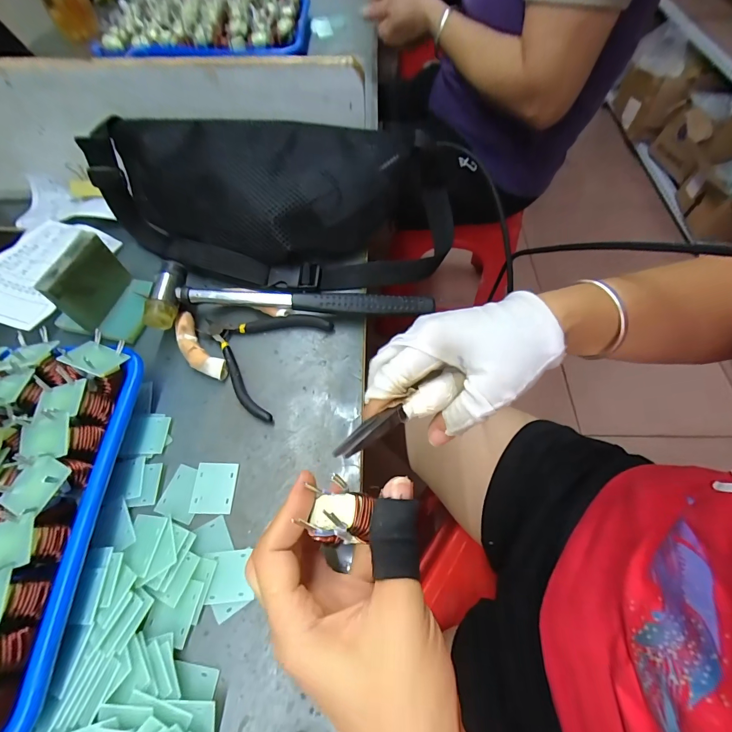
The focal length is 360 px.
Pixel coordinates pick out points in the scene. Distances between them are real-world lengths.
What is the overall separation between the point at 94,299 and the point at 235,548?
24.9 cm

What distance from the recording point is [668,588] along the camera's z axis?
22.6cm

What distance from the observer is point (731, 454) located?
1.02 meters

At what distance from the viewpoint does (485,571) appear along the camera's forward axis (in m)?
0.46

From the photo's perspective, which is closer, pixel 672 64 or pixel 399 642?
pixel 399 642

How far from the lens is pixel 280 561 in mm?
170

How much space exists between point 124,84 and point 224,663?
19.31 inches

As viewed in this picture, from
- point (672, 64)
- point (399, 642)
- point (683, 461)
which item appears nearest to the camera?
point (399, 642)

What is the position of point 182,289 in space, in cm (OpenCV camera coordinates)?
(-15.9, -6.6, 31.3)

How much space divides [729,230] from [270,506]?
1626mm

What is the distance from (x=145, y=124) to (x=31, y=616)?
41.4cm

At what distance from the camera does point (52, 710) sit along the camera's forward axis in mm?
194

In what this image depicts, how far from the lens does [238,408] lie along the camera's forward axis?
0.29 m

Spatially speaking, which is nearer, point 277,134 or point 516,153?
point 277,134

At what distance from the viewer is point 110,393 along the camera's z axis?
27.3cm

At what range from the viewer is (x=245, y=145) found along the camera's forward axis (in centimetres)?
34.0

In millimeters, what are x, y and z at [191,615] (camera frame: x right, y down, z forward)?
(-106, 152, 220)

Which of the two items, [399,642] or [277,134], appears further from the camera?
[277,134]

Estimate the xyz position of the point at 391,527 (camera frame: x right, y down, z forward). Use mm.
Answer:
(12, 77, 173)

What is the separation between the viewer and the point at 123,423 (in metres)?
0.26

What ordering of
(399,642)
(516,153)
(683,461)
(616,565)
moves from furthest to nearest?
(683,461)
(516,153)
(616,565)
(399,642)

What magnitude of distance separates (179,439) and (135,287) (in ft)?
0.53

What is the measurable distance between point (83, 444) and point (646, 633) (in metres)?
0.38
